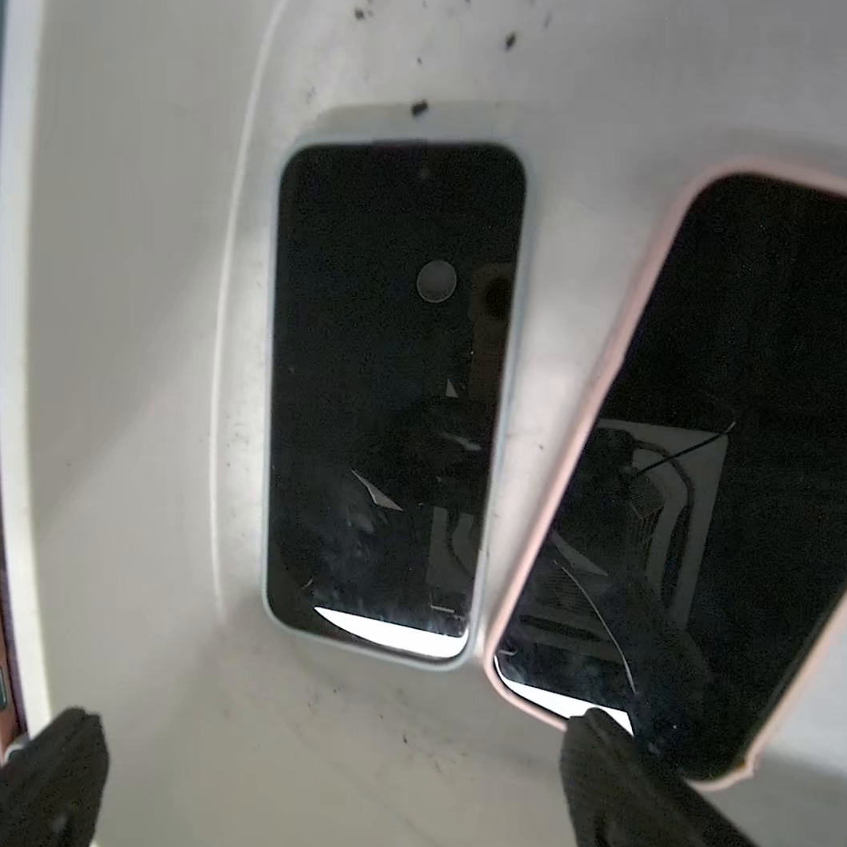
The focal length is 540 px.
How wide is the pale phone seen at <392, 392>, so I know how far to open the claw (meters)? Around 0.073m across.
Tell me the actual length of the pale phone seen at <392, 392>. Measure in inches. I'd guess 5.9in.
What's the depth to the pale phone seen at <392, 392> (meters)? Roughly 0.163m.
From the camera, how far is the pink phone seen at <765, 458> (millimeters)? Depth: 137mm.
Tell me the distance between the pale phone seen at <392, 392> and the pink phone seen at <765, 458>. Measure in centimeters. Estimated: 9.9cm.
